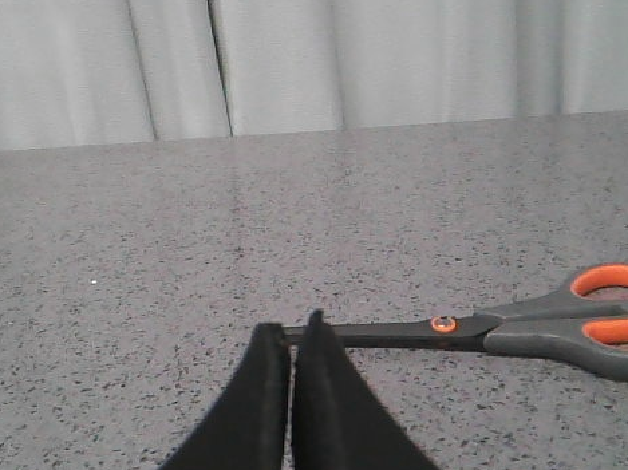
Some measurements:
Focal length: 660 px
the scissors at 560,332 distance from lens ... 279 millimeters
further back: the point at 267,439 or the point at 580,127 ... the point at 580,127
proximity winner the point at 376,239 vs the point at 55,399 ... the point at 55,399
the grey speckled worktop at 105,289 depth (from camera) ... 355 millimeters
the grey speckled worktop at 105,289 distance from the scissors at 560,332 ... 226 millimeters
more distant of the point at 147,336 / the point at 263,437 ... the point at 147,336
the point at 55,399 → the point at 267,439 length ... 223 millimeters
